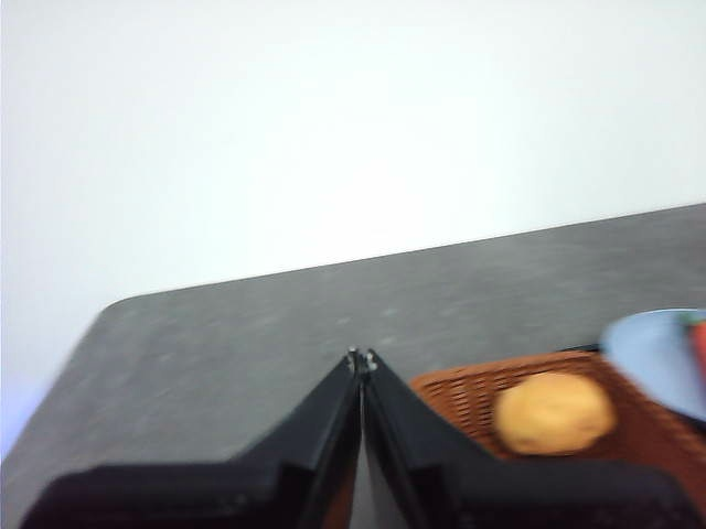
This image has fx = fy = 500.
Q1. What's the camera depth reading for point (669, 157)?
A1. 87.5 centimetres or so.

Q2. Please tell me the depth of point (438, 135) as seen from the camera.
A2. Close to 79.1 centimetres.

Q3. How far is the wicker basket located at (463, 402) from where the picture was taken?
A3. Close to 46.0 centimetres.

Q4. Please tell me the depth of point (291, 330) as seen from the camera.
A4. 67.6 centimetres, roughly.

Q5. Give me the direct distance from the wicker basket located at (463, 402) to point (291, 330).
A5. The distance is about 28.9 centimetres.

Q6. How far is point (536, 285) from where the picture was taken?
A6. It's 70.9 centimetres away.

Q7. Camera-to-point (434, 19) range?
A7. It's 72.2 centimetres away.

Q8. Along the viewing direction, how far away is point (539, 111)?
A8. Somewhere near 80.2 centimetres.

